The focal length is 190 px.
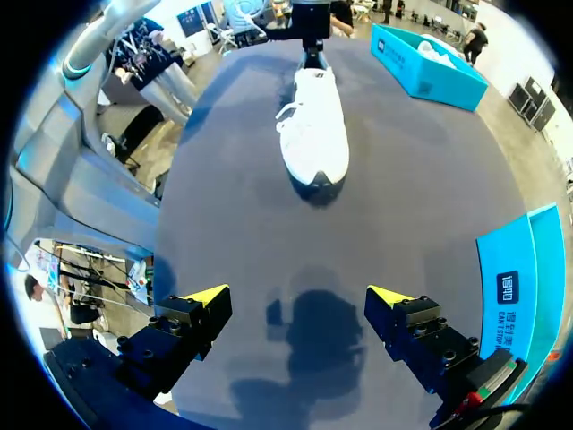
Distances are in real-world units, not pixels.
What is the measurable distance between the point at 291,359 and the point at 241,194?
0.285m

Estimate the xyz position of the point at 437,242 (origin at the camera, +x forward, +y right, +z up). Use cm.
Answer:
(25.6, 23.5, -3.7)

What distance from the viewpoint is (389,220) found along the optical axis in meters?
0.278

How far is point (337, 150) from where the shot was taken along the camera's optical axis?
0.792 feet

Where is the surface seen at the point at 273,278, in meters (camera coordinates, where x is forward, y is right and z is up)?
(0.270, -0.038, -0.086)

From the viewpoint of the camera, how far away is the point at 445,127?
334mm

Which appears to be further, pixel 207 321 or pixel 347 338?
pixel 347 338

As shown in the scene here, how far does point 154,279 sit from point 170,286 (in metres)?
0.052

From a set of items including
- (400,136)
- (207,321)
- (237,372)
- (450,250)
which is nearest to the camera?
(207,321)

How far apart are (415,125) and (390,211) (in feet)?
0.815

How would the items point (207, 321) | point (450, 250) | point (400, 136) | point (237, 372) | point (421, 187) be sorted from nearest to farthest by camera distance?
point (207, 321)
point (237, 372)
point (450, 250)
point (421, 187)
point (400, 136)

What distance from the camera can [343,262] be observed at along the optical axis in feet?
0.876

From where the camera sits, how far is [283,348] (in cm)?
23.3

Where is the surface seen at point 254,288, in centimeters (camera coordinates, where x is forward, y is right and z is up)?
(26.7, -6.7, -10.4)

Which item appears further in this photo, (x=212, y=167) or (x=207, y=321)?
(x=212, y=167)

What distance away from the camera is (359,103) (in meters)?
0.373

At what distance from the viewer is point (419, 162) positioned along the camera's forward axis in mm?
307

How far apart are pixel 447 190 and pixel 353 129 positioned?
22.9cm

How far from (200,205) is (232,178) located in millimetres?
80

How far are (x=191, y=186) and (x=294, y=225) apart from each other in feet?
0.771

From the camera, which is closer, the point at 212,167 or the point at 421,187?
the point at 421,187

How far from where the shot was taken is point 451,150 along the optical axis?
1.020ft

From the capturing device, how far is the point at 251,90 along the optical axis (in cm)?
43.6
